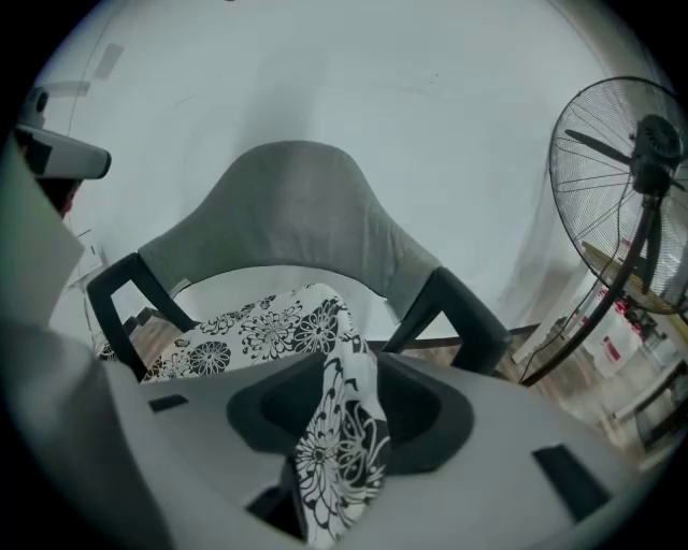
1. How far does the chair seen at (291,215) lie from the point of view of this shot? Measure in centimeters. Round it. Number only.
32
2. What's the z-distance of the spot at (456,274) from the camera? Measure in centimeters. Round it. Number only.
53
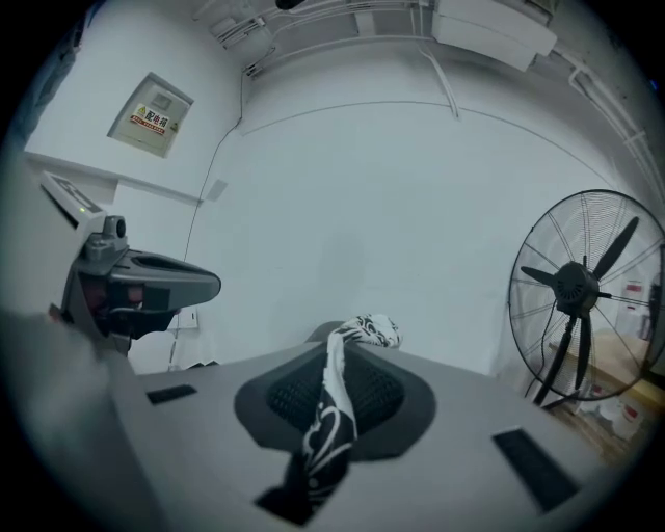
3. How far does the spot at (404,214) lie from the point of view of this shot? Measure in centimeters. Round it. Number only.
69
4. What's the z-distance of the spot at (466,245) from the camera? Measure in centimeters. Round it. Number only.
61
